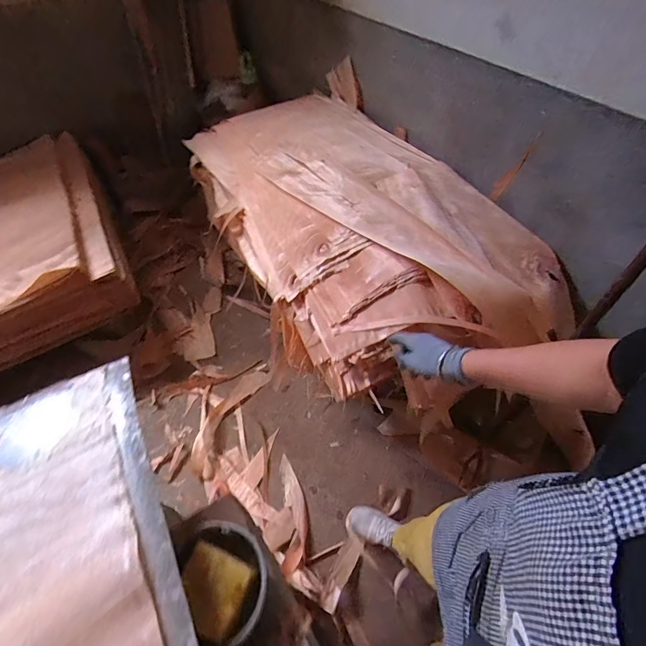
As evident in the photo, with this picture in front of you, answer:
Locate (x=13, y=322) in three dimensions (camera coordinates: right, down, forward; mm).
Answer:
(-1180, -1, 1421)

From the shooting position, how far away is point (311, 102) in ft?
5.00

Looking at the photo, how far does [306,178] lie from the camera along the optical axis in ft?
3.87

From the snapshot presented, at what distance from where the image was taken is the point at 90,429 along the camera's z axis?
670mm

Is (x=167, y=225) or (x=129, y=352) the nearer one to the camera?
(x=129, y=352)

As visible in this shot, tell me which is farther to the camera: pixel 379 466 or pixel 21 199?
pixel 21 199

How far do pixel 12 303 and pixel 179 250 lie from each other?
939 mm

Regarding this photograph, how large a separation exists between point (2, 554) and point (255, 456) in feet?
3.02

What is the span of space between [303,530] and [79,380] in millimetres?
881

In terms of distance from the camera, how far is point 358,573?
3.811ft

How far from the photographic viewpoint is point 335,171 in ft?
3.69

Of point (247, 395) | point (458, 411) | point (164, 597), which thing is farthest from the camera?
point (247, 395)

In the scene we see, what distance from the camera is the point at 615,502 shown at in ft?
0.68

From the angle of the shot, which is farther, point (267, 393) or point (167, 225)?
point (167, 225)

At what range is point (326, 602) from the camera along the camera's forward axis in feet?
3.57

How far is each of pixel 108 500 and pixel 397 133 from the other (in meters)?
1.44

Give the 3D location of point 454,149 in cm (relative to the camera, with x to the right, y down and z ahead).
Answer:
(41.7, -55.4, 118.8)

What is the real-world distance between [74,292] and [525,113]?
1.66 metres

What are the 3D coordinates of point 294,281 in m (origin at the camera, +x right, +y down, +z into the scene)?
(-0.080, -0.114, 1.027)

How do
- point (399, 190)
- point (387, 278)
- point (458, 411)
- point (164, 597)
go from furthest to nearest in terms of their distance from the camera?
1. point (458, 411)
2. point (399, 190)
3. point (387, 278)
4. point (164, 597)

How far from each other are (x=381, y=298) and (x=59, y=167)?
1.91 m

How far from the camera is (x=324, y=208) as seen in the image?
1.09 metres

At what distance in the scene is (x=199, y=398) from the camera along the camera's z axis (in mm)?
1601
